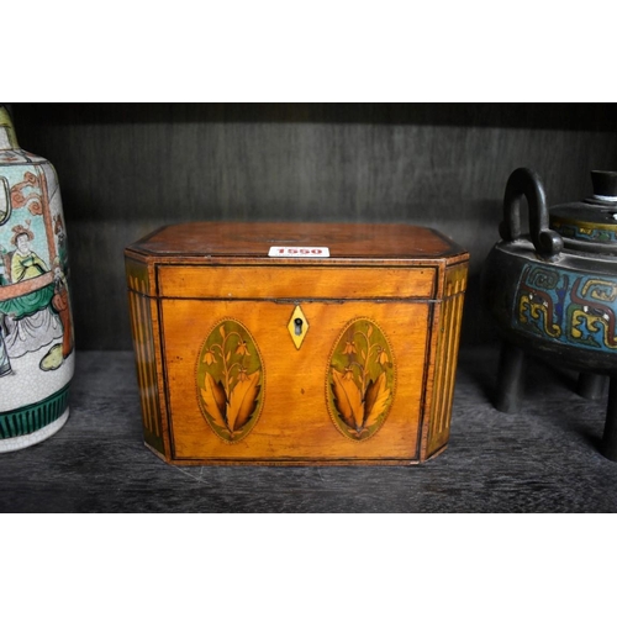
What's the range from the camera to the surface at <43, 127>?
627 mm
what is distance of the box lid seen at <298, 240> to the camera
535 mm
Please tell me the depth of the censer tripod leg seen at <510, 378> as seen from the camera.
582 mm
Determine whether the surface at <415, 294> is located at a distance greater than 300 mm from the camera. Yes or no?
yes
